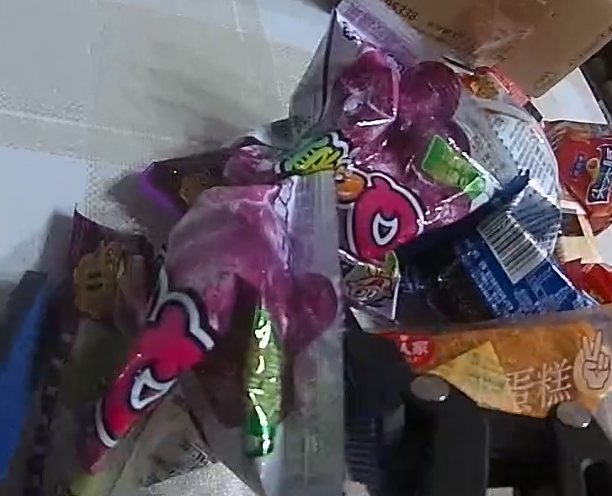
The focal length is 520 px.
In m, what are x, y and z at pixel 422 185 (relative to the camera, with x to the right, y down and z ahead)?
(0.042, -0.021, 0.182)

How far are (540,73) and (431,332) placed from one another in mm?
315

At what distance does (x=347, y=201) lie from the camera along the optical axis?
17.2cm

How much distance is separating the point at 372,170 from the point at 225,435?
10.7cm

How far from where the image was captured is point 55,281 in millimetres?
141

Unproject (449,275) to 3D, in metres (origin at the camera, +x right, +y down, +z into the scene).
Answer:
(0.057, 0.012, 0.198)

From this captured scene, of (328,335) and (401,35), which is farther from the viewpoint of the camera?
(401,35)

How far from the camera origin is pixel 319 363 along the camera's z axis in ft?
0.327

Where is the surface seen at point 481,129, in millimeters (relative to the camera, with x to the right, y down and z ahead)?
(71, -43, 194)

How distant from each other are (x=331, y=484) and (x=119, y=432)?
45mm

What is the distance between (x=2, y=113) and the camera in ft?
0.486

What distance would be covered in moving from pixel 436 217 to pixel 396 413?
110mm

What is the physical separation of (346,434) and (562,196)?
0.304 metres

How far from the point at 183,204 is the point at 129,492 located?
0.304 feet

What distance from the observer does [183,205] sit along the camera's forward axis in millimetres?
164

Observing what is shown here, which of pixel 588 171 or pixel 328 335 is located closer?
pixel 328 335

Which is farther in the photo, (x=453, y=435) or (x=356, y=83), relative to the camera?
(x=356, y=83)

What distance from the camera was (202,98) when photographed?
0.661ft

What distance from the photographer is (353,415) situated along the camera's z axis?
3.60 inches

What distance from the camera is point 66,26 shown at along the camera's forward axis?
17.6cm

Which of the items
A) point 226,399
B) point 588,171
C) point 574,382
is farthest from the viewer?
point 588,171

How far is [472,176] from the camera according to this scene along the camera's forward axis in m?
0.191

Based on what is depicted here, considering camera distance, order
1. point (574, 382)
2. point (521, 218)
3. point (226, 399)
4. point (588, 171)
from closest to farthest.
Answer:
point (226, 399)
point (574, 382)
point (521, 218)
point (588, 171)
